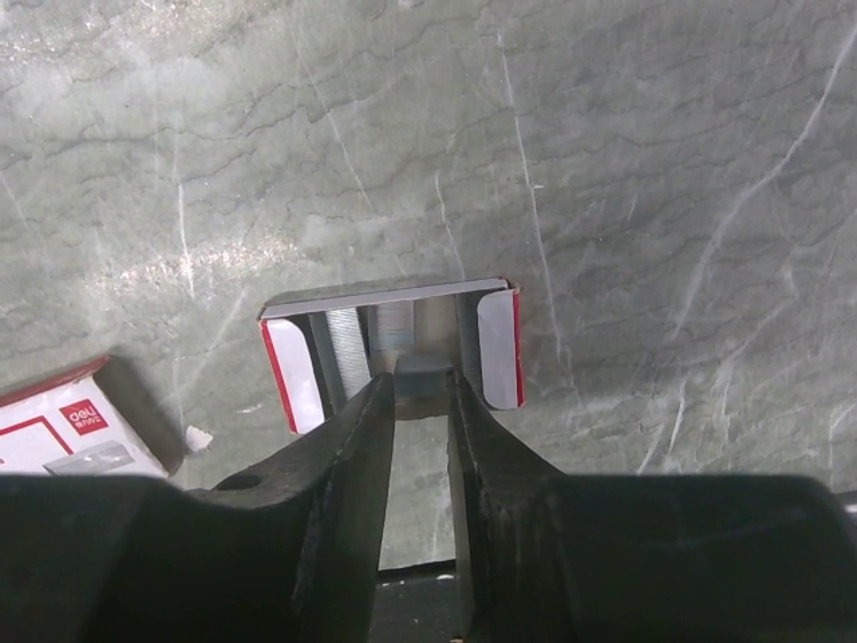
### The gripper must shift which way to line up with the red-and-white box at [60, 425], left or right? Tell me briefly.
That's left.

